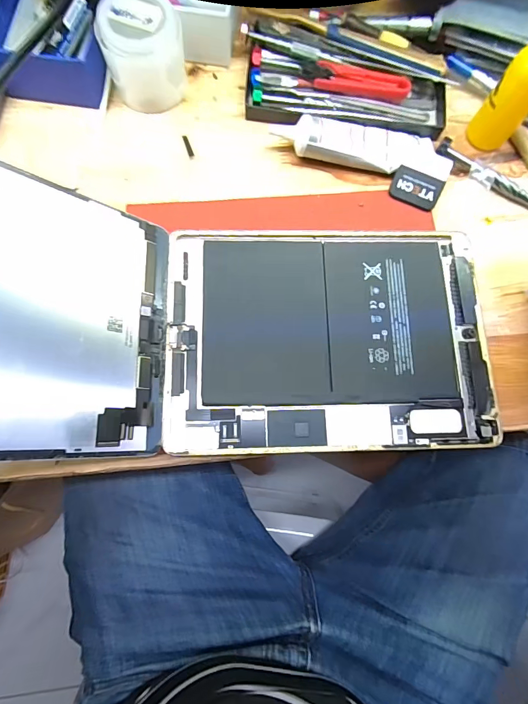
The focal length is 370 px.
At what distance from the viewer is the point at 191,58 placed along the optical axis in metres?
0.337

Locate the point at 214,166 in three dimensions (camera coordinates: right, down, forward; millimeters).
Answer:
(-42, -156, 317)

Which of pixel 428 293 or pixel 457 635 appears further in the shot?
pixel 457 635

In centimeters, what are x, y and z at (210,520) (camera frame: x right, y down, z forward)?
(-5.8, 18.3, 39.9)

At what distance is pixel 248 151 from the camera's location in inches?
12.71

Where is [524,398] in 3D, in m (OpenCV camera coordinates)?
(0.198, 0.035, 0.286)

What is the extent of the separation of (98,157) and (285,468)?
0.838 metres

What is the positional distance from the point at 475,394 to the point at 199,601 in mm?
325

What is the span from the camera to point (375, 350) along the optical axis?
0.276 meters

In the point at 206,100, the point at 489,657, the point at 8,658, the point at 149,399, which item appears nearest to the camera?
the point at 149,399

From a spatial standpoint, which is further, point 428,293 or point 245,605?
point 245,605

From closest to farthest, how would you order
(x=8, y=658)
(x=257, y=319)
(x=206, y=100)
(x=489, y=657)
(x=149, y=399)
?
1. (x=149, y=399)
2. (x=257, y=319)
3. (x=206, y=100)
4. (x=489, y=657)
5. (x=8, y=658)

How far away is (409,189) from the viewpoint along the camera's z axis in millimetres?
308

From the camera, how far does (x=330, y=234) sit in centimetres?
30.0

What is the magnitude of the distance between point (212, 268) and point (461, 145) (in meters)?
0.255

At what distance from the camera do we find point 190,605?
36.8cm

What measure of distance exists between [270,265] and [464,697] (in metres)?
0.456

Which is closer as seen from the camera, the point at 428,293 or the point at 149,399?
the point at 149,399

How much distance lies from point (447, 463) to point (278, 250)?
1.215 ft

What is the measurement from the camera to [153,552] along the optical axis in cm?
37.8

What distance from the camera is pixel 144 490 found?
0.387 m

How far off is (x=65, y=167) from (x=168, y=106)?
0.339 ft

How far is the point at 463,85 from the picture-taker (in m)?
0.348
